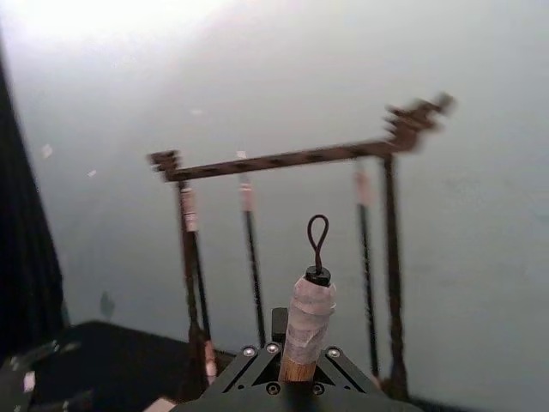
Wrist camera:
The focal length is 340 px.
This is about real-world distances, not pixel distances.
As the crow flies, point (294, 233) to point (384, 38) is 29cm.
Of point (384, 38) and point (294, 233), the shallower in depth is point (384, 38).
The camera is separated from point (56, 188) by 87cm.
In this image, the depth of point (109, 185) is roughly 75cm.
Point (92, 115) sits 74cm from the camera.
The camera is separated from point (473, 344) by 41cm.
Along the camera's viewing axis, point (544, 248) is 36cm out.
